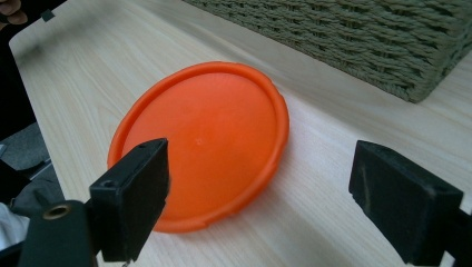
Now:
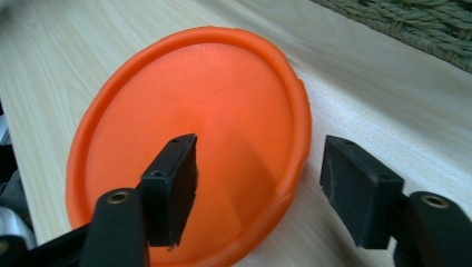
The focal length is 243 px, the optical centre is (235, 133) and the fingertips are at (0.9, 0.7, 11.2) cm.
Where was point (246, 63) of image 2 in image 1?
[244, 87]
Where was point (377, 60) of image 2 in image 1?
[333, 85]
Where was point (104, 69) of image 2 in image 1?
[130, 93]
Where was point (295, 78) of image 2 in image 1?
[278, 94]
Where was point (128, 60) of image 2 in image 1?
[152, 86]
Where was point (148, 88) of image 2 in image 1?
[167, 106]
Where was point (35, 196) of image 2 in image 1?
[70, 188]
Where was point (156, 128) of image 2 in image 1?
[174, 134]
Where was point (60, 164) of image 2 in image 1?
[93, 163]
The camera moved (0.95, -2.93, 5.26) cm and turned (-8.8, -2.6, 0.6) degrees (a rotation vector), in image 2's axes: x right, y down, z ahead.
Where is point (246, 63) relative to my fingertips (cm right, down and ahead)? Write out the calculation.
Same point in image 1: (244, 87)
Lens distortion: small, but the shift is too small to rely on once the turn is undone
Depth by eye ≈ 14.9 cm
Right of the camera = (x - centre x) · depth / focal length = (246 - 235) · 14.9 / 243 = 0.7 cm
Down from the camera = (y - centre y) · depth / focal length = (63 - 133) · 14.9 / 243 = -4.3 cm
From the fingertips = (right, down, depth) - fingertips = (0.7, -4.3, 14.9) - (0.9, 0.7, 11.2) = (-0.2, -5.0, 3.7) cm
Between the fingers? no
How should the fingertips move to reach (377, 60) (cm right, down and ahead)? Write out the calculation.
Same point in image 1: (333, 85)
Lens distortion: small
Corrected for the turn = (333, 85) rotated by (8.8, 2.6, -0.6) degrees = (350, 42)
Parallax in x = 350 - 377 = -27 px
Pixels from centre = 350 - 235 = 115 px
Depth = (focal length · move right - pixels from centre · move ahead) / parallax = (243 · 0.95 - 115 · 5.26) / (-27) = (230.85 - 604.9) / (-27) = -374.05 / (-27) = 13.9 cm
Right of the camera = (x - centre x) · depth / focal length = (377 - 235) · 13.9 / 243 = 8.1 cm
Down from the camera = (y - centre y) · depth / focal length = (60 - 133) · 13.9 / 243 = -4.2 cm
From the fingertips = (right, down, depth) - fingertips = (8.1, -4.2, 13.9) - (0.9, 0.7, 11.2) = (7.2, -4.9, 2.7) cm
Between the fingers? no
